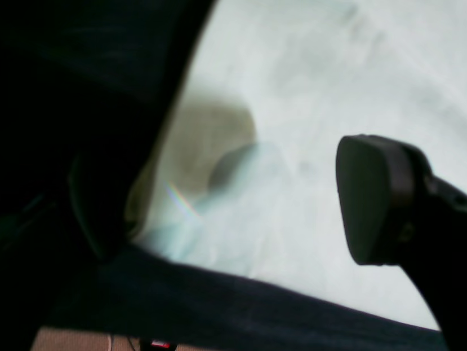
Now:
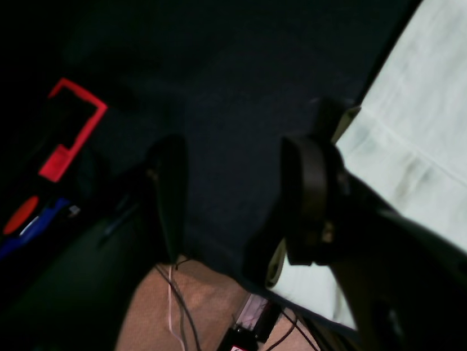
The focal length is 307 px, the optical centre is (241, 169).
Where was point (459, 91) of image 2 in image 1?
out of view
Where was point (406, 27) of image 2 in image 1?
out of view
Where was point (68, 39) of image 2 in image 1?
out of view
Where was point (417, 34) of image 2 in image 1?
out of view
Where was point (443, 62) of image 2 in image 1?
out of view
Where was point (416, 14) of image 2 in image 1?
out of view
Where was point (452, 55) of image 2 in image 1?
out of view
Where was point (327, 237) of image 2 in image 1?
on the gripper
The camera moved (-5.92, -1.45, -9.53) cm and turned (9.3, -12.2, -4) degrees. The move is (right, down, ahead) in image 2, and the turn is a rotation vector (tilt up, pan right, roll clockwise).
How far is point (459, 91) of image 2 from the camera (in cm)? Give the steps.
Same point in image 1: out of view, so can't triangulate
Estimated depth ≈ 22.8 cm
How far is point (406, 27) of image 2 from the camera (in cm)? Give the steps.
Same point in image 1: out of view, so can't triangulate
Estimated depth ≈ 21.9 cm
